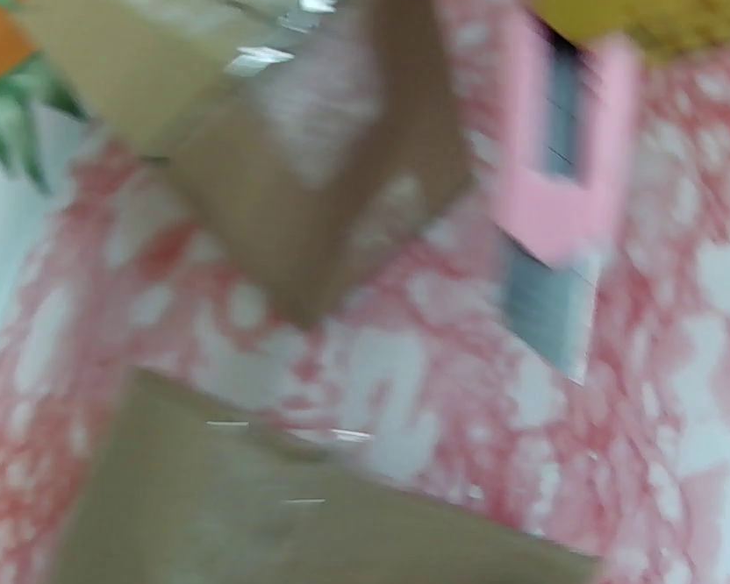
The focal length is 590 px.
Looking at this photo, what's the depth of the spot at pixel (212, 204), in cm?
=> 21.1
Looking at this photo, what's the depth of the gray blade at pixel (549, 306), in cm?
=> 11.4
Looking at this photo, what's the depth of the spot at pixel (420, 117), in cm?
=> 25.9
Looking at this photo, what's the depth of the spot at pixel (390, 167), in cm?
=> 26.9
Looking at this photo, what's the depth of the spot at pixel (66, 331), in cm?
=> 38.6
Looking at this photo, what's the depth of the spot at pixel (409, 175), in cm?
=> 28.5
